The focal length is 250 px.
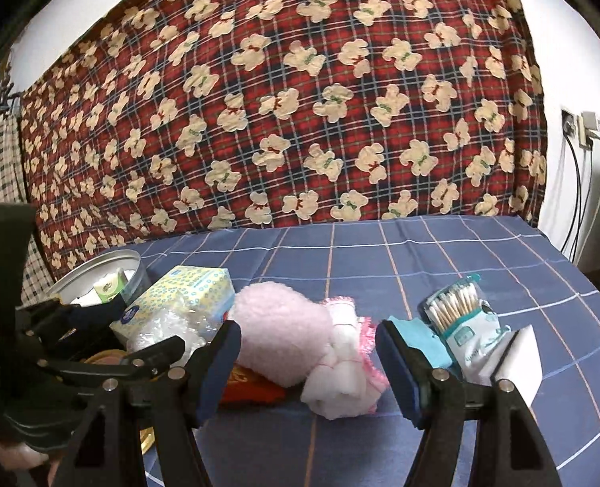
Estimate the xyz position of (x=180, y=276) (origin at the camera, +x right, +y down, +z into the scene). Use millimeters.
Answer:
(-138, 37, 257)

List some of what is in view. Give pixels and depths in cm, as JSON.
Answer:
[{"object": "pink plush toy", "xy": [284, 337], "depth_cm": 15.1}]

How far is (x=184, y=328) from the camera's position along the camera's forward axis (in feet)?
0.605

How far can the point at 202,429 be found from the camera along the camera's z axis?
0.138m

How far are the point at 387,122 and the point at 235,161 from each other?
29.7 centimetres

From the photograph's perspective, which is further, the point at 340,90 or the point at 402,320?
the point at 340,90

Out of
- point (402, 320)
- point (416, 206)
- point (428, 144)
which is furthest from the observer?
point (416, 206)

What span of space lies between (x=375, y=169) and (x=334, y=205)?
0.110m

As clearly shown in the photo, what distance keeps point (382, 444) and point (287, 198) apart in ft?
1.447

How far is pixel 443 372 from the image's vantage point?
6.7cm

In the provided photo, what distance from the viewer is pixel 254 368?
0.522ft

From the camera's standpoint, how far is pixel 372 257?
0.344 meters

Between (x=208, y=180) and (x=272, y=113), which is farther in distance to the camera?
(x=208, y=180)

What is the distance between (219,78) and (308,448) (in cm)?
53.2

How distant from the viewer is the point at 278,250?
40.4 centimetres

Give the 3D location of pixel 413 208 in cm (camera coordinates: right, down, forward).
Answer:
(22.9, -7.5, 45.8)

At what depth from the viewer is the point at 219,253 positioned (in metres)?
0.434

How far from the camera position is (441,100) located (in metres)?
0.342
